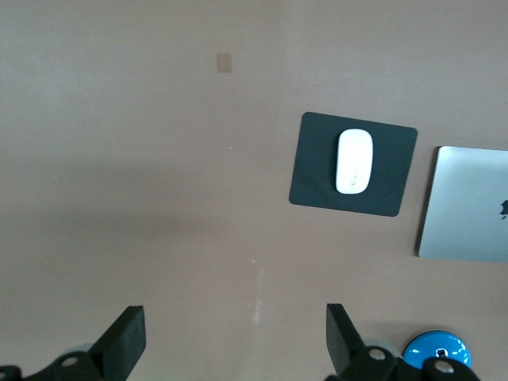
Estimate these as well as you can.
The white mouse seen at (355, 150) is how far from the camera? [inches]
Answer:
roughly 20.4 inches
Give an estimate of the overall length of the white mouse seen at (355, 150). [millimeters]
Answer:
roughly 113 millimeters
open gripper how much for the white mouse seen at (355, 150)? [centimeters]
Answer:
roughly 5.9 centimeters
